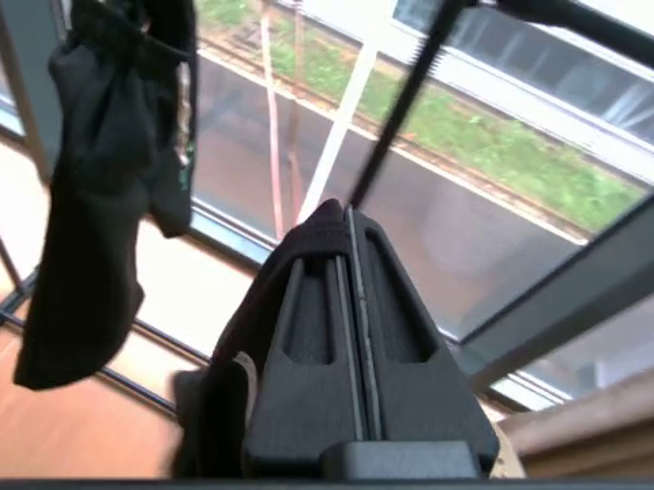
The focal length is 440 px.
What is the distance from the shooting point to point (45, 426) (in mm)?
1107

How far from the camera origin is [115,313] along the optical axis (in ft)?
1.857

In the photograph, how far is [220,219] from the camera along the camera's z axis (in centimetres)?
161.1

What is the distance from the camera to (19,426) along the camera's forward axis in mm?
1090

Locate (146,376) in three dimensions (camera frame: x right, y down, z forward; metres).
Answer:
(-0.523, 0.381, 1.246)

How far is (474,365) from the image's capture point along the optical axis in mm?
1393

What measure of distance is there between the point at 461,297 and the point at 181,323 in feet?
2.964

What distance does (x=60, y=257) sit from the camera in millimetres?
482

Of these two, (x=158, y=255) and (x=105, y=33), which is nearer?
(x=105, y=33)

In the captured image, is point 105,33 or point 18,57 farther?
point 18,57

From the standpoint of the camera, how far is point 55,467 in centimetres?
106.6

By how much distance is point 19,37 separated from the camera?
3.775 feet

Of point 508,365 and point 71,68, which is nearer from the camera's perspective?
point 71,68

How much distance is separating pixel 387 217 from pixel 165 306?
753 millimetres

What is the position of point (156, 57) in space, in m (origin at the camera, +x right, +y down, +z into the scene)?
(-0.176, -0.192, 0.443)

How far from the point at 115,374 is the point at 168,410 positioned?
183 mm

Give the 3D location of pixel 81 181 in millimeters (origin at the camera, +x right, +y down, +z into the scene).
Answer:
(-256, -66, 446)

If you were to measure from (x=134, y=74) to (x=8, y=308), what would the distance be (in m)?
1.136

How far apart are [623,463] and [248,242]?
125.4 cm

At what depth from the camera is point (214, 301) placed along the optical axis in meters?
1.443

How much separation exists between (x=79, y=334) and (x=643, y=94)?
1.023 m
